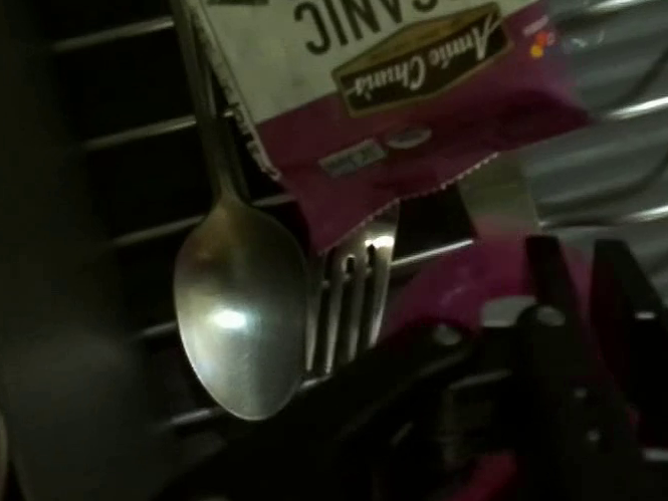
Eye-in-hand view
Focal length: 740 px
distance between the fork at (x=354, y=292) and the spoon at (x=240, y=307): 3.5 cm
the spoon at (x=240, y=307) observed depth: 23.4 cm
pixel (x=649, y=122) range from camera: 25.1 cm
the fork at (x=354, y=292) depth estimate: 23.1 cm
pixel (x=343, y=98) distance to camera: 18.5 cm
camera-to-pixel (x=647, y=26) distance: 24.6 cm
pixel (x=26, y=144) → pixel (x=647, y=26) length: 20.0 cm
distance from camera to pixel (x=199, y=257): 23.6 cm
